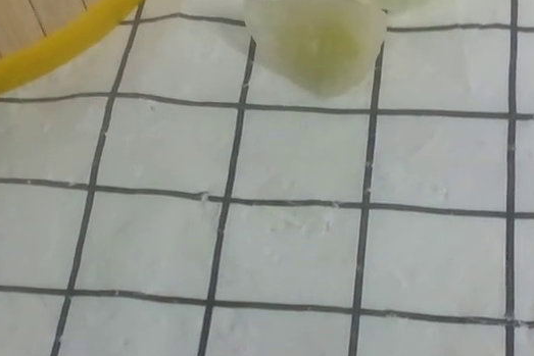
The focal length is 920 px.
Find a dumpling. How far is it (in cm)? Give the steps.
Position in the image: (318, 35)
Edge pixels: (255, 41), (378, 52)
Size in pixels = sqrt((378 - 255)^2 + (52 - 41)^2) = 123 px
True size ≈ 4.7 cm
Distance from the camera = focal length * true size / size in pixels = 920 * 4.7 / 123 = 35.2 cm
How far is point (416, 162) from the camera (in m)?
0.32
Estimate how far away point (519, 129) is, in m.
0.32
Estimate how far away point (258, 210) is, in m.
0.32
